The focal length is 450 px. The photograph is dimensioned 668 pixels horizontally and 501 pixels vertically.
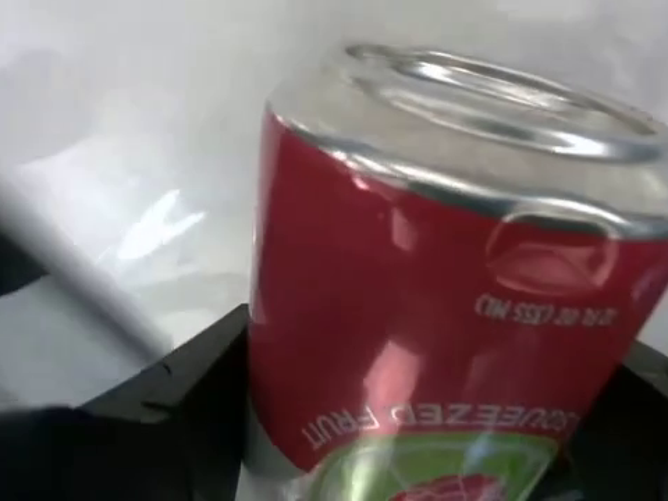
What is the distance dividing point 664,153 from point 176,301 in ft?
0.570

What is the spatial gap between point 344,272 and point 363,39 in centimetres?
8.9

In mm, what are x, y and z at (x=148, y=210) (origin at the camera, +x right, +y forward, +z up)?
(-64, 162, 14)

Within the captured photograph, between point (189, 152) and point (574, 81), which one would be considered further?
point (189, 152)

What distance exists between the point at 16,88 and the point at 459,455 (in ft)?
0.539

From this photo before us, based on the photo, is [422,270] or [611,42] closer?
[422,270]

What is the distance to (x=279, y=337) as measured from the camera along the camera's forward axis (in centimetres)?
6.8

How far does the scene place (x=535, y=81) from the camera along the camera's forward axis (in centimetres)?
11.9

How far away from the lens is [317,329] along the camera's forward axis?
6.2 centimetres

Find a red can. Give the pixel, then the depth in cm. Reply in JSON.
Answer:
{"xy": [459, 291], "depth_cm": 5.4}

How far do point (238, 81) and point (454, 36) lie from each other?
0.062m

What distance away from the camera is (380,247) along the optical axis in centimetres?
5.4

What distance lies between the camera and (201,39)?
0.129 m

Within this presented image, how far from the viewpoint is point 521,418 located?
6.2cm

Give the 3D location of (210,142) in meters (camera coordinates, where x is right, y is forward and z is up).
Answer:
(-0.038, 0.145, 0.034)

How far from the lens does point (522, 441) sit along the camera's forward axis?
0.065 metres

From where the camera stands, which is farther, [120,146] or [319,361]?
[120,146]

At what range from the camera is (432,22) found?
11.7 centimetres
